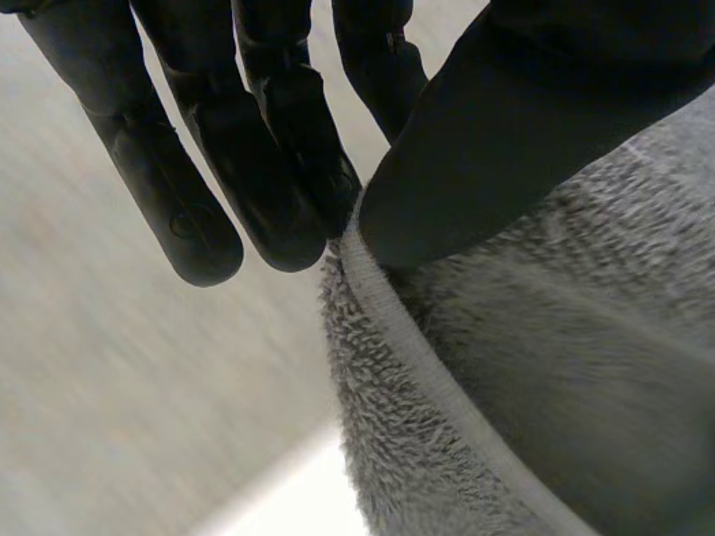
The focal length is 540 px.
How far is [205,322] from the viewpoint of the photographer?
0.65m

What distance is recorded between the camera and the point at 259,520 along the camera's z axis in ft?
1.92

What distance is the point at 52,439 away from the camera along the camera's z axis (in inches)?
23.05

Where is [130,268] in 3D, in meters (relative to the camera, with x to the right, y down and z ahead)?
(-0.267, 0.000, 0.624)

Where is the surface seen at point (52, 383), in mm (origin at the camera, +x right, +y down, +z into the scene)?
(-342, 130, 589)

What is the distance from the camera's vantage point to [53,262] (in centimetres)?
59.9

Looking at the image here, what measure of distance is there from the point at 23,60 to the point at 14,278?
25.1 cm

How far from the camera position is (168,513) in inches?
24.30

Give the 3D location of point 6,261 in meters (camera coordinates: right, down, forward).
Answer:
(-0.390, -0.008, 0.584)

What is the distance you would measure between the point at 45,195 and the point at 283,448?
40.9 centimetres

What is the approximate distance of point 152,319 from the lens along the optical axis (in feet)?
2.06

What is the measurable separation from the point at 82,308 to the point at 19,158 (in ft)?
0.60

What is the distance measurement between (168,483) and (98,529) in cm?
8.7

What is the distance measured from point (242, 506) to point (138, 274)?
305 mm

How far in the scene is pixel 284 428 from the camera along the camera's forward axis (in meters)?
0.67

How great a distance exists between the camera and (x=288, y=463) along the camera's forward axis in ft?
2.17

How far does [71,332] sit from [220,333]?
0.544 feet

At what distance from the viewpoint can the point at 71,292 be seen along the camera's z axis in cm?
60.2
